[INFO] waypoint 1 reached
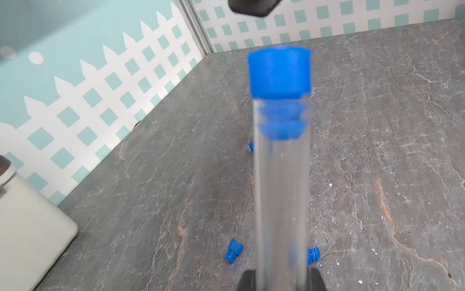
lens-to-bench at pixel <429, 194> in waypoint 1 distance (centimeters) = 25.2
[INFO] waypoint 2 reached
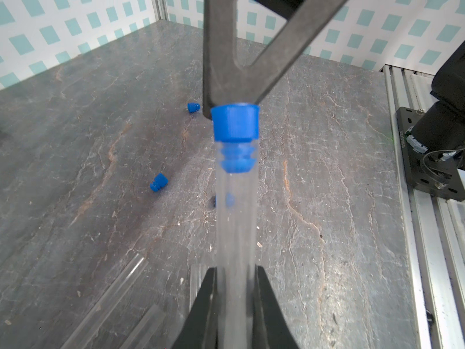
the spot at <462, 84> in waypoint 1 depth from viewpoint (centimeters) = 33.3
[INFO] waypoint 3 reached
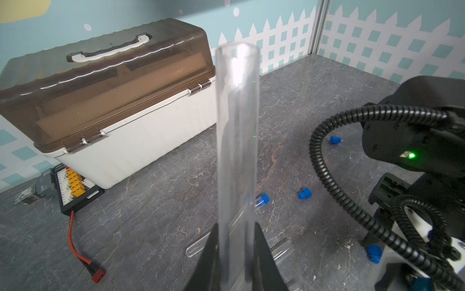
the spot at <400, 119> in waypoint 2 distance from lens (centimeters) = 36.5
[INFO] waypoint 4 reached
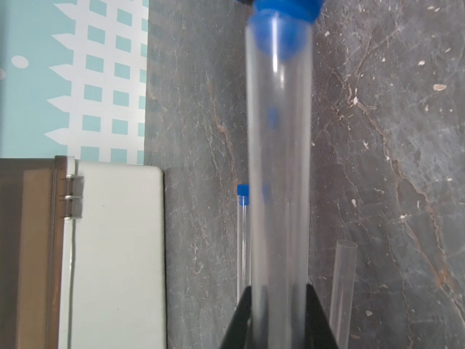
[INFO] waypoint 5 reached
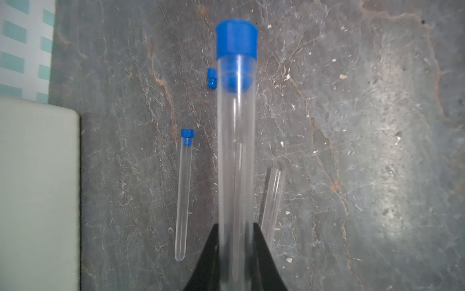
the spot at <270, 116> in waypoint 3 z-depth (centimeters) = 46.7
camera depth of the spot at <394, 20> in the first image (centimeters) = 55.8
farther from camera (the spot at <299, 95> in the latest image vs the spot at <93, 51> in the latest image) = spot at <93, 51> in the latest image
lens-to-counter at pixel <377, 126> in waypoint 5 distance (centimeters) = 15.6
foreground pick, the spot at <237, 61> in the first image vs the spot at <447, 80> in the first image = spot at <447, 80> in the first image
